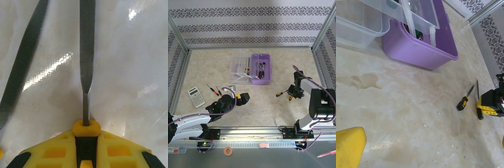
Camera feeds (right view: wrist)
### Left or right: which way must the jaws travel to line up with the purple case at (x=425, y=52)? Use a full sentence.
From the hand's current position, the purple case at (x=425, y=52) is to the left.

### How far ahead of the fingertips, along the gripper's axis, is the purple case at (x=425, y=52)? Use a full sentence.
In the gripper's forward direction, the gap from the tips to the purple case at (x=425, y=52) measures 0.184 metres.

